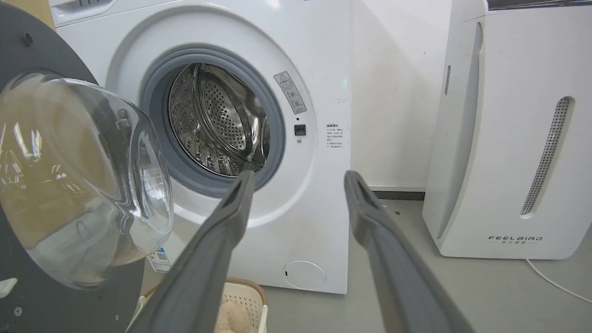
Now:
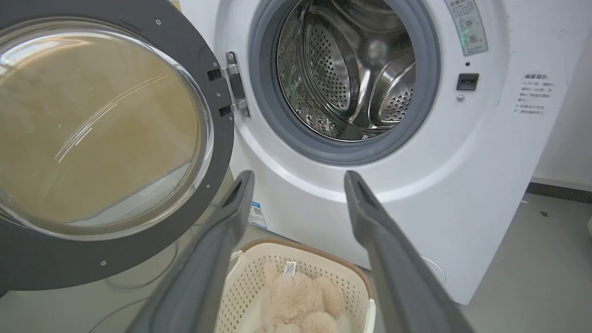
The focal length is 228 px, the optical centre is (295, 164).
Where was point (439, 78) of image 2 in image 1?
[284, 128]
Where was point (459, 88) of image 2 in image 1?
[296, 134]
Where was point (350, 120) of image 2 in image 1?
[249, 158]
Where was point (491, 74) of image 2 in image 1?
[311, 125]
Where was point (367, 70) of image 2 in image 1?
[255, 117]
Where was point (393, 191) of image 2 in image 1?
[274, 212]
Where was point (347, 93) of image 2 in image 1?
[242, 136]
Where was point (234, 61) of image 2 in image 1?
[125, 115]
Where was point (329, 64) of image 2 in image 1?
[224, 112]
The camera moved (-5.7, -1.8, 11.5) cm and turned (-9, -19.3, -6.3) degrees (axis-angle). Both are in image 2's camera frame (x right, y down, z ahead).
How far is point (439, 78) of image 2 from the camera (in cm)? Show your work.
In image 1: (284, 128)
Lens distortion: small
Corrected for the turn = (284, 128) rotated by (9, 19.3, 6.3) degrees = (370, 91)
Disparity in x = 370 - 439 = -69 px
Pixels from centre = 370 - 295 = 75 px
Depth = (focal length · move right - pixels from centre · move ahead) / disparity = (228 · (-5.7) - 75 · 11.5) / (-69) = (-1299.6 - 862.5) / (-69) = -2162.1 / (-69) = 31.3 cm
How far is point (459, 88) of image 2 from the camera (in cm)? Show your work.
In image 1: (296, 134)
Lens distortion: small
Corrected for the turn = (296, 134) rotated by (9, 19.3, 6.3) degrees = (383, 98)
Disparity in x = 383 - 459 = -76 px
Pixels from centre = 383 - 295 = 88 px
Depth = (focal length · move right - pixels from centre · move ahead) / disparity = (228 · (-5.7) - 88 · 11.5) / (-76) = (-1299.6 - 1012) / (-76) = -2311.6 / (-76) = 30.4 cm
